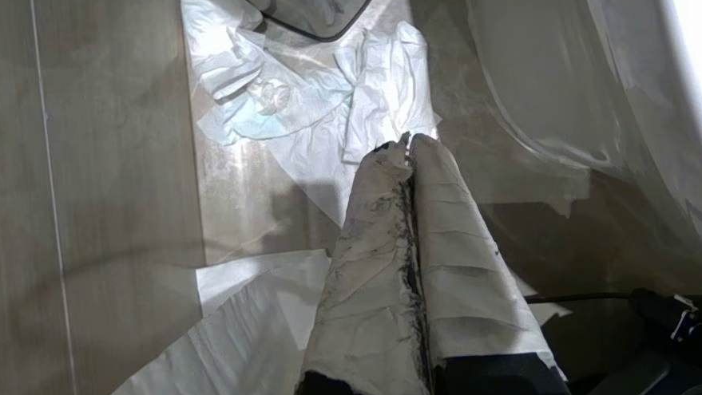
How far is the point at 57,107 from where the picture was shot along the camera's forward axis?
36.7 cm

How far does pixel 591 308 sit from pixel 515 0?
0.343 meters

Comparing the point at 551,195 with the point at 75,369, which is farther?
the point at 551,195

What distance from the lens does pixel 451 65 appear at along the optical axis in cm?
61.2

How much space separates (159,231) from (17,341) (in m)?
0.211

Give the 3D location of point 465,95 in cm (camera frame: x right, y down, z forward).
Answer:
(13.4, -12.0, 61.4)

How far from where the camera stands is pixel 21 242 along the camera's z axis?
321 millimetres

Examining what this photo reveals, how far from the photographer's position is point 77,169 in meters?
0.385

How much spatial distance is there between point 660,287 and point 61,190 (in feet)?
2.058

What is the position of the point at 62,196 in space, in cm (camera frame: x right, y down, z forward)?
(-19.8, -0.1, 36.5)

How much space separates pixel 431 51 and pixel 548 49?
129 mm

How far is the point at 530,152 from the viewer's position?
0.615m

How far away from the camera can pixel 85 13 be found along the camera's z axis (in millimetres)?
410

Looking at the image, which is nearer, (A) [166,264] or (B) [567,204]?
(A) [166,264]

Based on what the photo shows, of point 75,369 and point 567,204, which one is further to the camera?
point 567,204

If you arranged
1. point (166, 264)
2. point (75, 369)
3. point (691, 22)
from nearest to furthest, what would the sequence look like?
point (691, 22), point (75, 369), point (166, 264)

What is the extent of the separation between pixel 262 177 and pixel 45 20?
30.2 centimetres

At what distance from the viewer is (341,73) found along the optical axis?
0.613 m

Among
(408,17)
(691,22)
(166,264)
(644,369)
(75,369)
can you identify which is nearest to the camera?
(691,22)

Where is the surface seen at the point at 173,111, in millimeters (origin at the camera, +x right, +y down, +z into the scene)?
(-192, -94, 574)

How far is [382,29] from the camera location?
1.999ft

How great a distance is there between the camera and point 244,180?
625 millimetres

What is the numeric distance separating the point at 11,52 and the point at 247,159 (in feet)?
1.039
